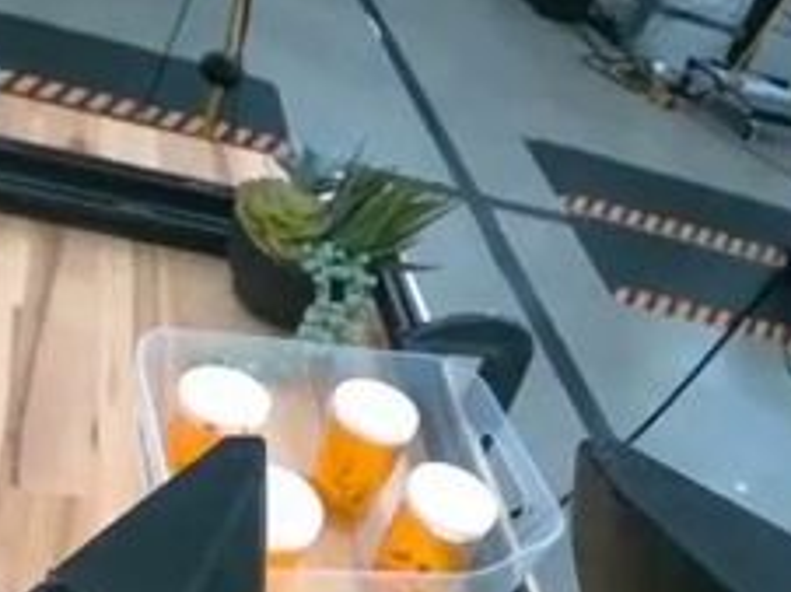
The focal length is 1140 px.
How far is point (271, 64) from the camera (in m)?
3.641
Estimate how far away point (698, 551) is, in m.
0.080
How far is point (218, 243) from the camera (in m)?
0.793
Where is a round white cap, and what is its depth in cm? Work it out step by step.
Position in the image: (222, 397)
Endpoints: (179, 383), (268, 413)
Apparent size = √((268 − 179)² + (413 − 383)²) = 94 px
Real size ≈ 4.6 cm
Depth = focal length × real size ÷ apparent size = 1140 × 4.6 ÷ 94 = 55.8 cm
